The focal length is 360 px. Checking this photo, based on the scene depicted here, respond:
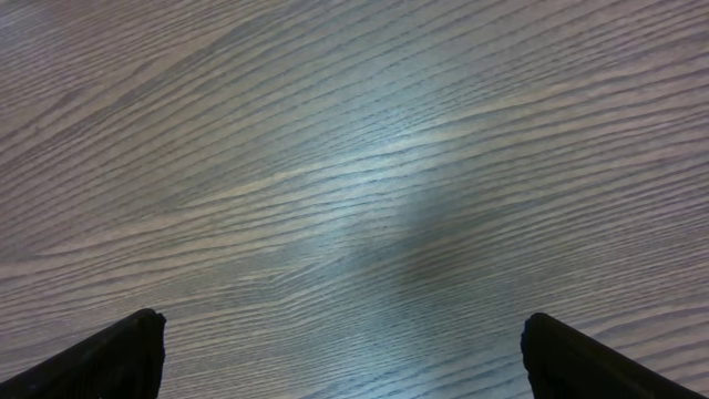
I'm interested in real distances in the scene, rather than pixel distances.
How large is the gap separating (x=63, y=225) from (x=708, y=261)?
0.479 m

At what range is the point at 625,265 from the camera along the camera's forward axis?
24.0cm

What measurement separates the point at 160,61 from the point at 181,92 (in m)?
0.031

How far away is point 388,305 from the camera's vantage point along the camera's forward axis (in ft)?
0.861

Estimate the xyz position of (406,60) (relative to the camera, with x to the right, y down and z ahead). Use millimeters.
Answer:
(39, -99, 258)

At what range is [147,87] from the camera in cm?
28.6

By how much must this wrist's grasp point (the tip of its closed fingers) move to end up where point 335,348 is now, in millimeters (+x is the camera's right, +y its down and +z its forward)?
(-12, 78, 174)

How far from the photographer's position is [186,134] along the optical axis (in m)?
0.282

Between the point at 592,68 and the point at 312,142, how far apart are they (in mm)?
199

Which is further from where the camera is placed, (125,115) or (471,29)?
(125,115)

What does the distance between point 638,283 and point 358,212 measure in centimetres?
19.5

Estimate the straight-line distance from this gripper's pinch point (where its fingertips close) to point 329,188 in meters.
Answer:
0.178

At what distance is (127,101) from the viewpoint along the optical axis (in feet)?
0.947

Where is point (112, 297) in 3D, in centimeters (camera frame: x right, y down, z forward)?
(-19.7, 8.2, 29.3)

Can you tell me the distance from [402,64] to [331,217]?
122mm

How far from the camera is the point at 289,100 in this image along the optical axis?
0.270 metres

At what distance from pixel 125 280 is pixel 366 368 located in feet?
0.675

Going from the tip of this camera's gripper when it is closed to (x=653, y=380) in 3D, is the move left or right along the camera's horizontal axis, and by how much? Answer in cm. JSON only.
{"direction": "right", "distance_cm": 5.1}

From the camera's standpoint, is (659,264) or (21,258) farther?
(21,258)

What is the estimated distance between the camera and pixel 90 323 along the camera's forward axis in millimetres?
297

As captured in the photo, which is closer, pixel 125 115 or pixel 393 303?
pixel 393 303

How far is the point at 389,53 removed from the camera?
0.259m

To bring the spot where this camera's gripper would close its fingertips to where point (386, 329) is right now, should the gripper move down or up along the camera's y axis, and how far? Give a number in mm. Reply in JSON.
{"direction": "down", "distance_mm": 62}

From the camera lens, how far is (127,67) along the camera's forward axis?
11.34 inches

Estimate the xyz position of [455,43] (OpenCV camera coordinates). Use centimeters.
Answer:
(7.4, -10.9, 25.3)
